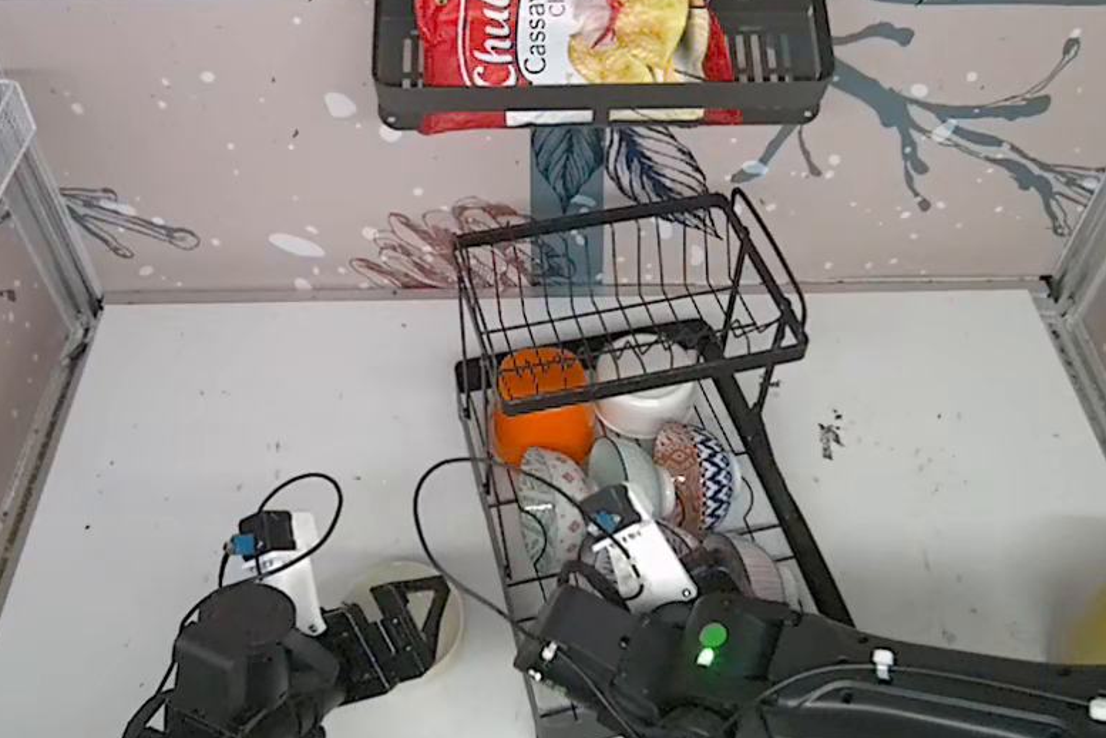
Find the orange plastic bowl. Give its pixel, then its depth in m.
(543, 398), 0.817 m
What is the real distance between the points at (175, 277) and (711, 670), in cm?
92.1
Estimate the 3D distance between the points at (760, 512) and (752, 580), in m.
0.163
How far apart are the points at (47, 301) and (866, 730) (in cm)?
105.7
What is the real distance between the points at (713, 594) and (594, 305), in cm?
33.5
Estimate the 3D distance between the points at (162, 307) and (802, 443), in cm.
76.5
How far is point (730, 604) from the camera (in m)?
0.595
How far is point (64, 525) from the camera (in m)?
1.037
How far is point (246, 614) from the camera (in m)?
0.617
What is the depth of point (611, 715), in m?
0.614
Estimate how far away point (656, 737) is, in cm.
58.1
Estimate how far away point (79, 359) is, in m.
1.234
